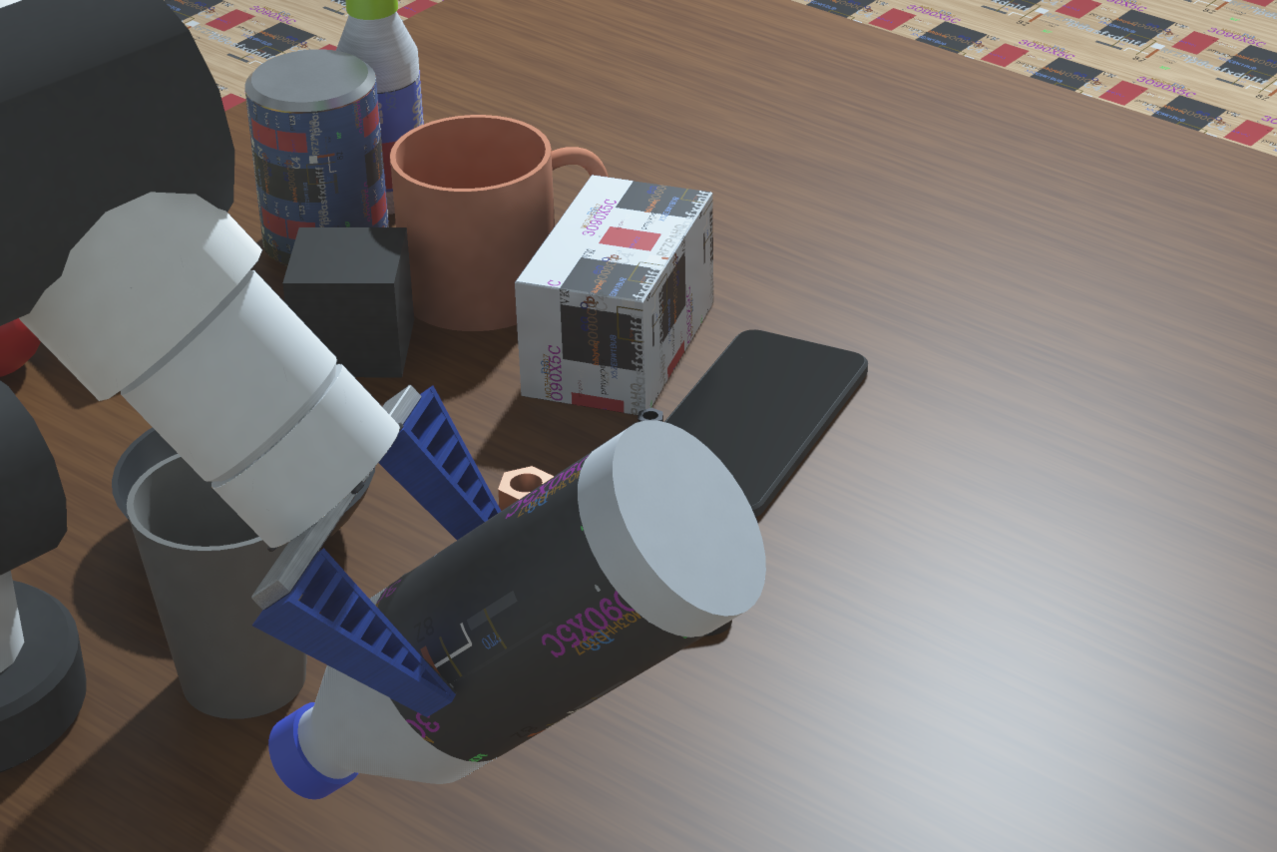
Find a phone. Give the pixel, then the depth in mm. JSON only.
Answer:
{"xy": [768, 406], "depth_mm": 1448}

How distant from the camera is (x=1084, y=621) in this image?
130.4 centimetres

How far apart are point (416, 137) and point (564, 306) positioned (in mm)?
171

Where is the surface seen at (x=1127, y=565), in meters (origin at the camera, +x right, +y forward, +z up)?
(0.238, 1.340, -0.068)

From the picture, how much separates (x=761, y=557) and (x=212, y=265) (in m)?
0.189

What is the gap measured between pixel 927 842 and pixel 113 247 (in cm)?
51.8

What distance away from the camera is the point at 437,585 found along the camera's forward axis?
0.857 metres

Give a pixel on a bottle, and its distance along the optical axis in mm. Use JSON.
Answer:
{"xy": [543, 613], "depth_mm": 827}

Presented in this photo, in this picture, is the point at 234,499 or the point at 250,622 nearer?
the point at 234,499

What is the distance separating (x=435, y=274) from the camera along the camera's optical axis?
1518 millimetres

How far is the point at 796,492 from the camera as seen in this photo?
1.397 metres

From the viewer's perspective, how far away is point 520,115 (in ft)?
5.731

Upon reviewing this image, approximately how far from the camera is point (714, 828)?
1.191 metres

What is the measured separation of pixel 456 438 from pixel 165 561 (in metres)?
0.333

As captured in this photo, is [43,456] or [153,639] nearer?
[43,456]

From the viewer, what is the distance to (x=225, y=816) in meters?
1.205

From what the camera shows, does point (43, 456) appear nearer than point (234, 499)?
No

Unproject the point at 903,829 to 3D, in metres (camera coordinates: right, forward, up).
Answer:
(0.114, 1.187, -0.174)

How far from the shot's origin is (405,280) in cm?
150.8
